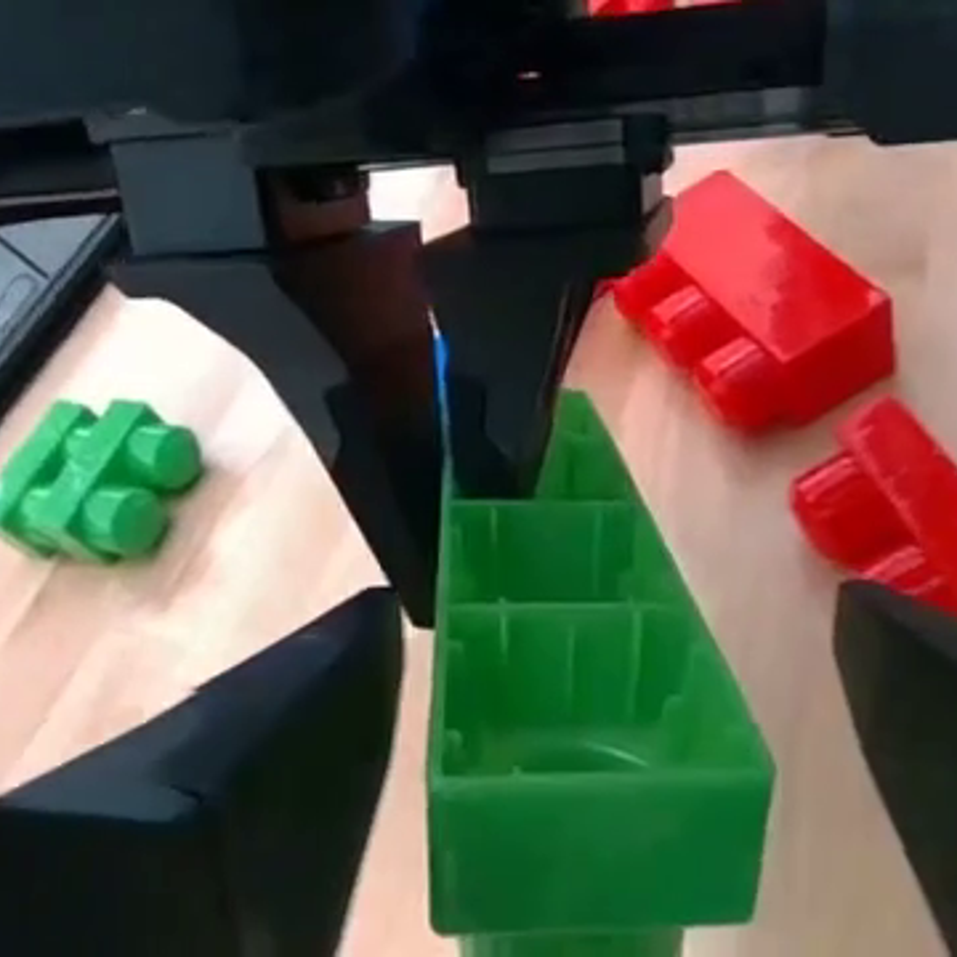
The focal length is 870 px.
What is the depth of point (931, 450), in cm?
21.5
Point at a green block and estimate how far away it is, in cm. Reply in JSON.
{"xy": [89, 482], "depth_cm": 34.2}
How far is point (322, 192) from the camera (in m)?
0.133
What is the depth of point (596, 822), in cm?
8.9
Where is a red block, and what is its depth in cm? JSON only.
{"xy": [756, 309], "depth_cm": 26.7}
